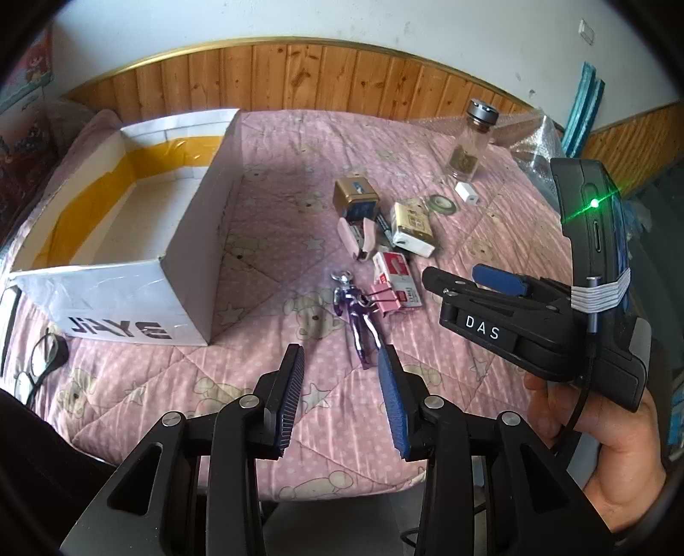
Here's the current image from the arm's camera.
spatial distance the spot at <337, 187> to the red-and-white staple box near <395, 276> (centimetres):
15.1
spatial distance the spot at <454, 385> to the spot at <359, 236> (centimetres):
20.3
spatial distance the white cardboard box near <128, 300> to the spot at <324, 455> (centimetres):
20.0
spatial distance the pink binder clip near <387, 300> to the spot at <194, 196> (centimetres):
19.9
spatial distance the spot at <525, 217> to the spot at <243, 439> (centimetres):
64.1
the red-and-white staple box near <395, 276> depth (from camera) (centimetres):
28.2
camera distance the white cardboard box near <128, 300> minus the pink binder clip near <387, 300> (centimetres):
-10.5
